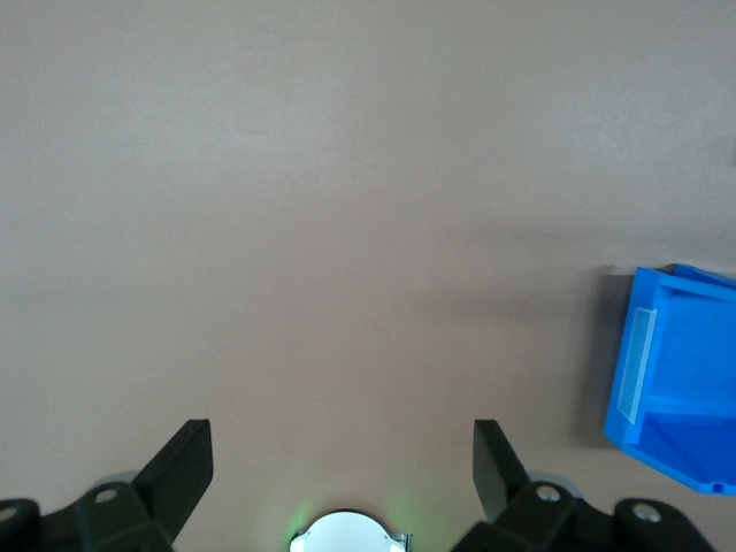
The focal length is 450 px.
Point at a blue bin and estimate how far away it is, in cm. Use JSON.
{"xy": [671, 419], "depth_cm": 63.2}
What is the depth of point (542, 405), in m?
0.65
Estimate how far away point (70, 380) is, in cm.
69.2
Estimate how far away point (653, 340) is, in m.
0.55
